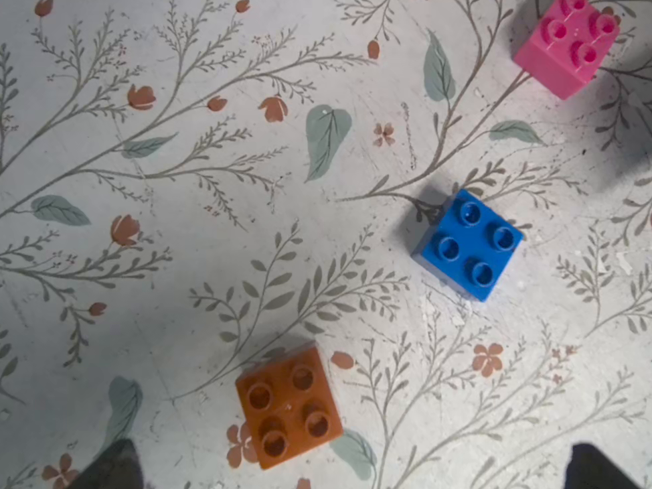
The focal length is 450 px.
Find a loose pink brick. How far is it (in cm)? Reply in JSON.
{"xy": [565, 42], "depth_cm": 19.7}
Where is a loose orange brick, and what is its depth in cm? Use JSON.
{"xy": [288, 407], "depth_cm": 16.3}
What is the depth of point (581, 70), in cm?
19.5
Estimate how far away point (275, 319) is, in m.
0.186
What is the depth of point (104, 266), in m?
0.181
